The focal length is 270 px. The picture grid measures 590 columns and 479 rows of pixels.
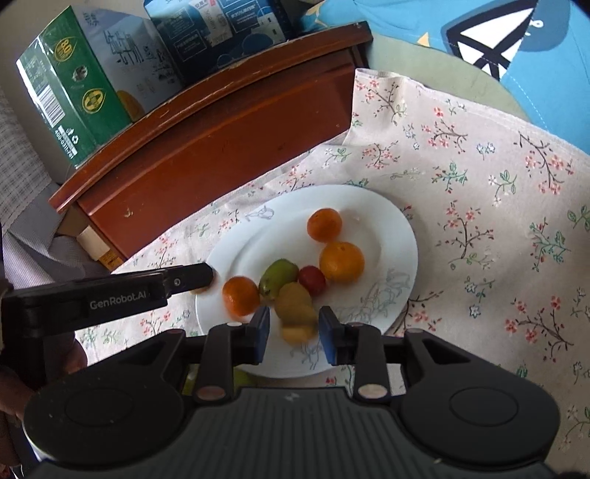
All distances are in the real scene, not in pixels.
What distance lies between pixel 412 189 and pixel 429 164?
0.046 m

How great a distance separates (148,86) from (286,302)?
37.4 cm

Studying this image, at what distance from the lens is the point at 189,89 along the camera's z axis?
0.255 meters

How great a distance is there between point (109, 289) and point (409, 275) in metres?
0.185

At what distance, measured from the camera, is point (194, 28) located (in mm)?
382

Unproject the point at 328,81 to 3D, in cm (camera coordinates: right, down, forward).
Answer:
(4.9, -21.6, 30.8)

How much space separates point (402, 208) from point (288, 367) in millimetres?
180

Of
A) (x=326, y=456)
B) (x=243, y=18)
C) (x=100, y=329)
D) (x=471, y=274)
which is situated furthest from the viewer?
(x=243, y=18)

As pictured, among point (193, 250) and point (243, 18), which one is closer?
point (193, 250)

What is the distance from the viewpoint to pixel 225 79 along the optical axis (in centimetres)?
26.0

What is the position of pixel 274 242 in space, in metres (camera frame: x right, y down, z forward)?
(-0.016, -0.006, 0.278)

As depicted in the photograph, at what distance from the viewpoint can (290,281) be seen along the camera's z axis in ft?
0.709

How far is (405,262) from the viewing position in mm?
195

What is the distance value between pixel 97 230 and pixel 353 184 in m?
0.370

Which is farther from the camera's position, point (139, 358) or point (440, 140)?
point (440, 140)

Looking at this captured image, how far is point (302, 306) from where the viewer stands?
0.188 m

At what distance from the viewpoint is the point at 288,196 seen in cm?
30.7

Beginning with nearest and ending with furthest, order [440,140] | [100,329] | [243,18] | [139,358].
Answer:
[139,358]
[440,140]
[100,329]
[243,18]

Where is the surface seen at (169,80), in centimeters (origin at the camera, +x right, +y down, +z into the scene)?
(-23.3, -32.0, 41.5)

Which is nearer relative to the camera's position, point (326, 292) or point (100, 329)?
point (326, 292)

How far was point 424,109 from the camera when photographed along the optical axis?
9.28 inches

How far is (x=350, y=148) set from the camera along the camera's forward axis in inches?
13.13

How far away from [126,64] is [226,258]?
306 millimetres
